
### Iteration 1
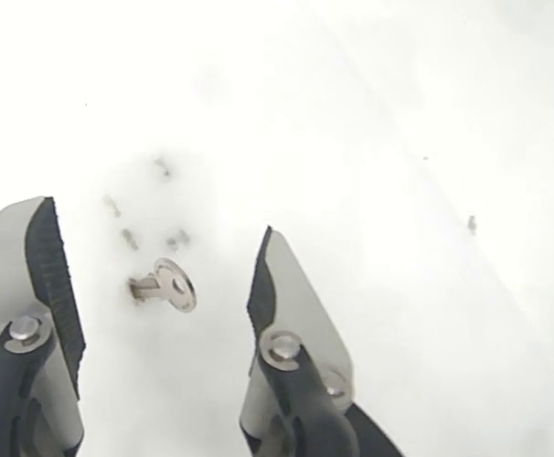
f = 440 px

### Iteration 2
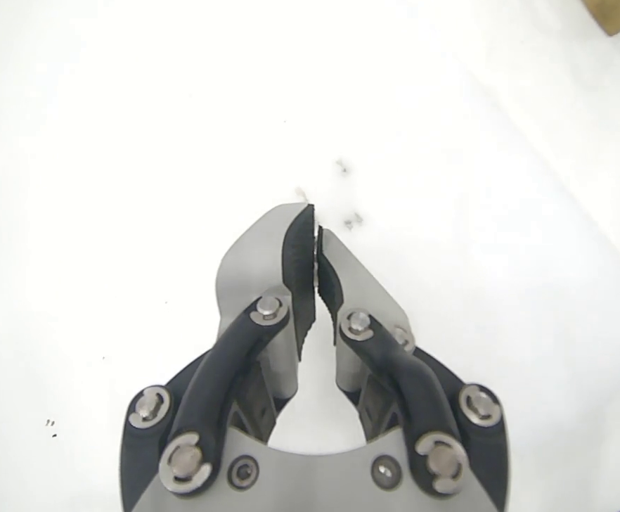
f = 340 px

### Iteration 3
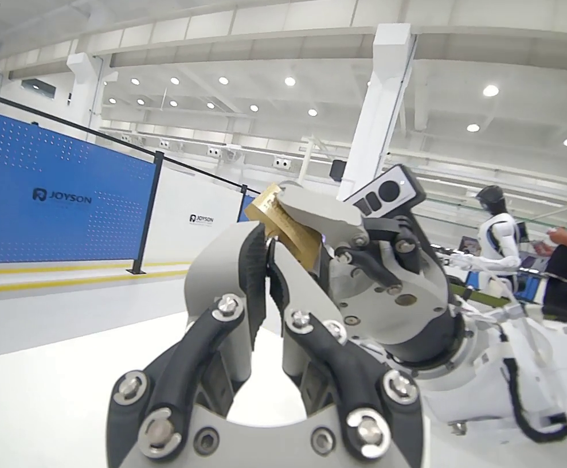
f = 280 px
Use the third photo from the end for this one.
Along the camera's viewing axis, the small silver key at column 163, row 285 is 15.4 cm out.
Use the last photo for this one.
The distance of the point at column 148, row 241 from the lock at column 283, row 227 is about 273.9 cm.
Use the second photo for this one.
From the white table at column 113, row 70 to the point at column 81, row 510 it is 26.1 cm.
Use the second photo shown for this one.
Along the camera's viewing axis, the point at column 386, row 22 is 17.1 cm out.
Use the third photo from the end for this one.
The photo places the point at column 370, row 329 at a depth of 16.5 cm.
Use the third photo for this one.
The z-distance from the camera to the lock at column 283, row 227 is 16.0 cm.
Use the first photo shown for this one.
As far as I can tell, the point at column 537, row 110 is 17.8 cm from the camera.
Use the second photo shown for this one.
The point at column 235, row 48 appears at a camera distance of 18.2 cm.
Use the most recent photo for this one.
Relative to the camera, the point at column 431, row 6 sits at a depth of 326.3 cm.
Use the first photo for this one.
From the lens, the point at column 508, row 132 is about 17.6 cm away.
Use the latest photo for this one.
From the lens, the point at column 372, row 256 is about 17.5 cm away.
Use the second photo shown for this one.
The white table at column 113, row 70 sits 19.3 cm from the camera.
